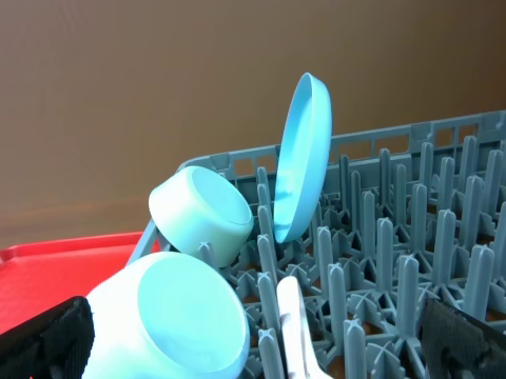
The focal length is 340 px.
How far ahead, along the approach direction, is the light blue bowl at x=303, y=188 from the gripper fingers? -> It's 20.2 centimetres.
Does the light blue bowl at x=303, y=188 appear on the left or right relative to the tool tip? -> right
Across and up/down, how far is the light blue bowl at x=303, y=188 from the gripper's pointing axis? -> Go 4.0 centimetres to the right and 5.4 centimetres down.
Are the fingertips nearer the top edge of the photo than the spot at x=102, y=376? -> Yes.
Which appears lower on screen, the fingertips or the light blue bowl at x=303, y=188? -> The fingertips are lower in the picture.
